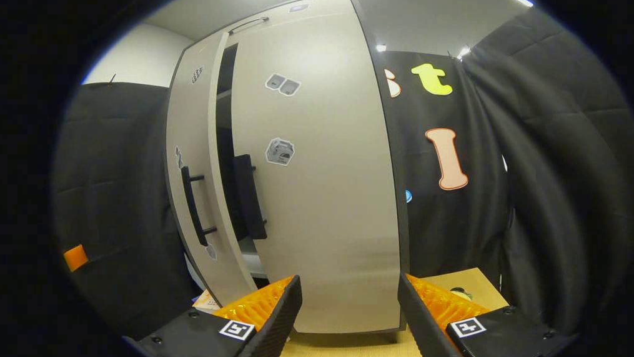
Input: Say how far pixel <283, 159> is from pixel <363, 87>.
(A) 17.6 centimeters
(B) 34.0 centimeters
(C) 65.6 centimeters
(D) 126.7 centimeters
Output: A
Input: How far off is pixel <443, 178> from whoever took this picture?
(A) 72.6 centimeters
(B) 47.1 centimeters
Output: A
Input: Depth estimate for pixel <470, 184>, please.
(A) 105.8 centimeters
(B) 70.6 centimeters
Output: B
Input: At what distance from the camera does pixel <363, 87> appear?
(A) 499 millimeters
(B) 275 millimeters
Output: B
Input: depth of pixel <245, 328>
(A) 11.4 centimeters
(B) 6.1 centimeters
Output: B
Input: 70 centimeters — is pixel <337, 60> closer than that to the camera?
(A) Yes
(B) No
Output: A
